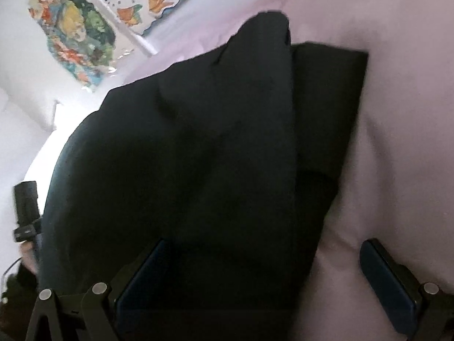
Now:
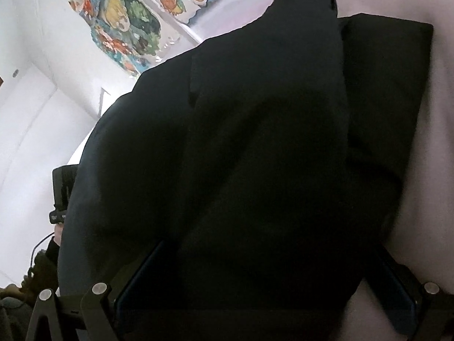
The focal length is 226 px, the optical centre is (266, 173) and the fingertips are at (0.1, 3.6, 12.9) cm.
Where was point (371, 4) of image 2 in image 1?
[317, 26]
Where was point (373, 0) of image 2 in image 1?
[319, 21]
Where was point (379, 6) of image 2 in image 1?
[324, 28]
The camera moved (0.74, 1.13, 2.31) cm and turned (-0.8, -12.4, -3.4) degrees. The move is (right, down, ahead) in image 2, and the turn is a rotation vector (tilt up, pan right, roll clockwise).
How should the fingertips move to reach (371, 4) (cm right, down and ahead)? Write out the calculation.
Same point in image 1: (317, 26)
Lens distortion: too large to triangulate
Estimated depth ≈ 12.2 cm
Right of the camera ≈ 8.0 cm
Down from the camera ≈ -12.9 cm
From the fingertips = (right, down, depth) - fingertips = (8.0, -12.9, 12.2) - (0.1, 3.6, 12.9) = (7.9, -16.5, -0.7) cm
Would the fingertips close on that exact spot? no
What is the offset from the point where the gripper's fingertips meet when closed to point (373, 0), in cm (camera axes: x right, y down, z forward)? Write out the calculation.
Same point in image 1: (319, 21)
Lens distortion: too large to triangulate
Estimated depth ≈ 11.9 cm
Right of the camera ≈ 8.1 cm
Down from the camera ≈ -13.2 cm
From the fingertips = (right, down, depth) - fingertips = (8.1, -13.2, 11.9) - (0.1, 3.6, 12.9) = (8.0, -16.8, -1.0) cm
Would the fingertips close on that exact spot? no
